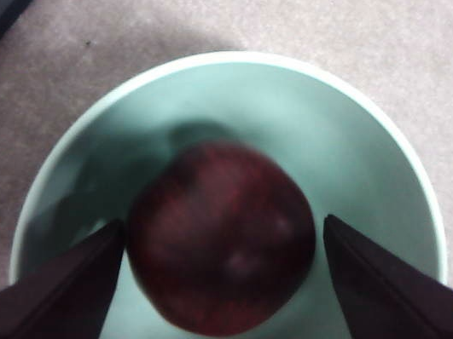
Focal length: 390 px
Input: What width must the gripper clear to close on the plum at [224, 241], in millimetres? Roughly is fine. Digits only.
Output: 51
